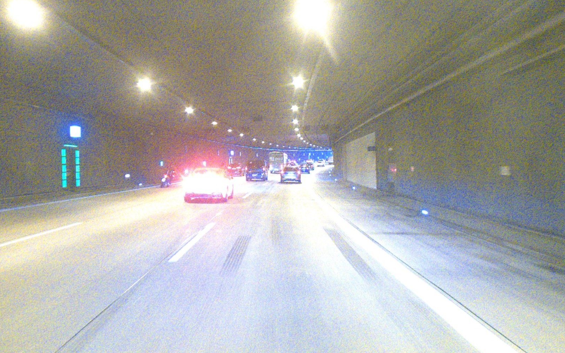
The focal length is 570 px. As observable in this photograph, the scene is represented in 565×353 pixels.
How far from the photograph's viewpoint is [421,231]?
45.0ft

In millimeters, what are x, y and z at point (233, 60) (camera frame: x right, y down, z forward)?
(-1727, -3934, 20012)

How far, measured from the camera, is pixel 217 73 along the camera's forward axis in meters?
22.6

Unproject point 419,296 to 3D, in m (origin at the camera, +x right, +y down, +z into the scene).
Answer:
(1.62, 1.36, 6.75)

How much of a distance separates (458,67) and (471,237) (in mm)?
5655

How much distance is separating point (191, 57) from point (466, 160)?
9.58 meters

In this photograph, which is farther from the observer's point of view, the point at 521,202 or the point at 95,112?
the point at 95,112

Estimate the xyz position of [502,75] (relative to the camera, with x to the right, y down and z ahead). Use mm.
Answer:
(5256, -2286, 13482)

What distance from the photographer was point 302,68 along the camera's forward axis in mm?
21882

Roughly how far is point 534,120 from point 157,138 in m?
38.0

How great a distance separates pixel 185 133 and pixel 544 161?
48.9 m

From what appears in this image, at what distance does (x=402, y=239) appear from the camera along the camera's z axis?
12.1 m

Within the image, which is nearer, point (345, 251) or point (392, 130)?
point (345, 251)

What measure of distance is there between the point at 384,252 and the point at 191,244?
369 centimetres

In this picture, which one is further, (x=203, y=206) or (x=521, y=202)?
(x=203, y=206)

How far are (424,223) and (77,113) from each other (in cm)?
2051

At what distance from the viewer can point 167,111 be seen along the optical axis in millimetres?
37711

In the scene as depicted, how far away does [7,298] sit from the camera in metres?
6.53

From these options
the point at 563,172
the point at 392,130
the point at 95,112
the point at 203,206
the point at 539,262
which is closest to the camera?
the point at 539,262

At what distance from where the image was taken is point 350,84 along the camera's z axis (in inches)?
1059

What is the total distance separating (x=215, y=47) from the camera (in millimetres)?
17770

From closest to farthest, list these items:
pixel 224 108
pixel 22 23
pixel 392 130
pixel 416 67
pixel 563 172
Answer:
pixel 563 172 < pixel 22 23 < pixel 416 67 < pixel 392 130 < pixel 224 108

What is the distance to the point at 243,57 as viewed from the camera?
19376 mm
